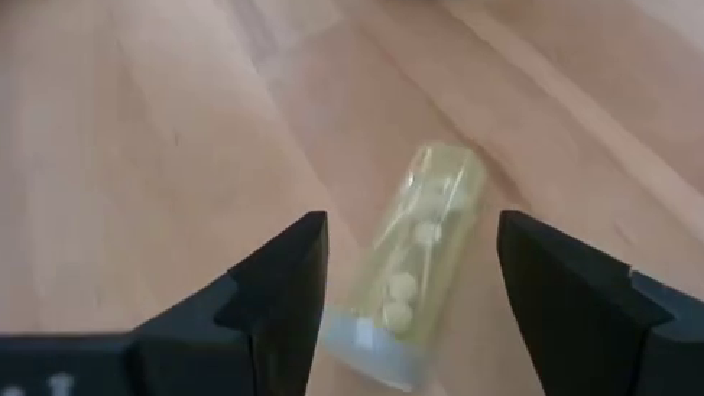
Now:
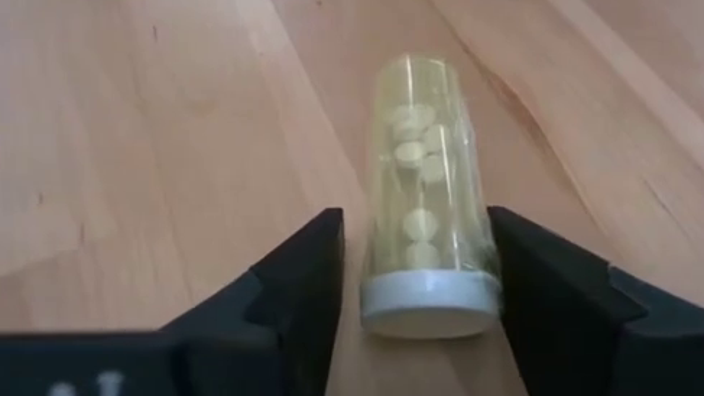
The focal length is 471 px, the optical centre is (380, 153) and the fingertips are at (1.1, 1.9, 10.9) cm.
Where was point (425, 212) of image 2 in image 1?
[409, 275]
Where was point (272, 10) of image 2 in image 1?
[272, 104]
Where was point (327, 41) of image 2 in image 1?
[323, 127]
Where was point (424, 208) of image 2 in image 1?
[408, 272]
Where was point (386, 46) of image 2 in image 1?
[375, 126]
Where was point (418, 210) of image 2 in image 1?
[403, 273]
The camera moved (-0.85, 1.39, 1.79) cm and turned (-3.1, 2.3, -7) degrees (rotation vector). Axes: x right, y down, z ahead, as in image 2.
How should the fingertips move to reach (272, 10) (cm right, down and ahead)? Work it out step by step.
Match in image 1: (272, 104)
Lens distortion: small
Without the rotation = (272, 104) rotated by (3.1, -2.3, 7) degrees = (260, 63)
Disparity in y = 63 − 10 = 53 px
Pixels from centre = 63 − 153 = -90 px
Depth = (focal length × move down − pixels from centre × move ahead) ÷ disparity = (471 × 1.39 − (-90) × 1.79) ÷ 53 = (654.69 − (-161.1)) ÷ 53 = 815.79 ÷ 53 = 15.4 cm
Right of the camera = (x − centre x) × depth ÷ focal length = (272 − 380) × 15.4 ÷ 471 = -3.5 cm
Down from the camera = (y − centre y) × depth ÷ focal length = (10 − 153) × 15.4 ÷ 471 = -4.7 cm
Offset = (right, down, depth) − fingertips = (-3.5, -4.7, 15.4) − (1.1, 1.9, 10.9) = (-4.6, -6.6, 4.5) cm
Between the fingers? no
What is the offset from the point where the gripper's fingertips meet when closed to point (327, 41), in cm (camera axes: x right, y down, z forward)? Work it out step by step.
Match in image 1: (323, 127)
Lens distortion: small
Without the rotation = (323, 127) rotated by (3.1, -2.3, 7) degrees = (309, 93)
Disparity in y = 93 − 41 = 52 px
Pixels from centre = 93 − 153 = -60 px
Depth = (focal length × move down − pixels from centre × move ahead) ÷ disparity = (471 × 1.39 − (-60) × 1.79) ÷ 52 = (654.69 − (-107.4)) ÷ 52 = 762.09 ÷ 52 = 14.7 cm
Right of the camera = (x − centre x) × depth ÷ focal length = (327 − 380) × 14.7 ÷ 471 = -1.7 cm
Down from the camera = (y − centre y) × depth ÷ focal length = (41 − 153) × 14.7 ÷ 471 = -3.5 cm
Offset = (right, down, depth) − fingertips = (-1.7, -3.5, 14.7) − (1.1, 1.9, 10.9) = (-2.8, -5.4, 3.8) cm
Between the fingers? no
